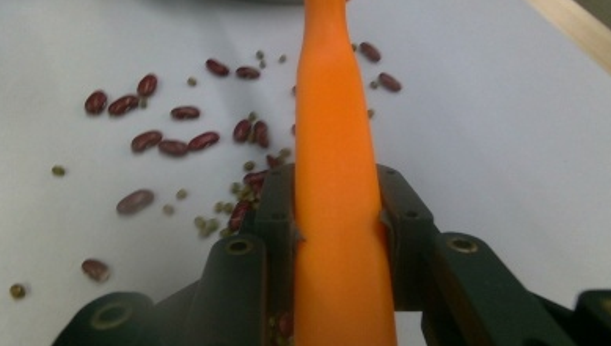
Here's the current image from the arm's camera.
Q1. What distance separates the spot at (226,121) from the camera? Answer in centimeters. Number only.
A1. 18.6

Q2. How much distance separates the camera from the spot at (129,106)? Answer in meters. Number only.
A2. 0.179

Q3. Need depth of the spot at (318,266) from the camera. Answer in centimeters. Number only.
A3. 7.5

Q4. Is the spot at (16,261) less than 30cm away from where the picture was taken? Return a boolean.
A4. true

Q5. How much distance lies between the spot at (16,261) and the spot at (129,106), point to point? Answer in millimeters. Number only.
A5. 87

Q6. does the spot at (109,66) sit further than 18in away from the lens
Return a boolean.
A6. false

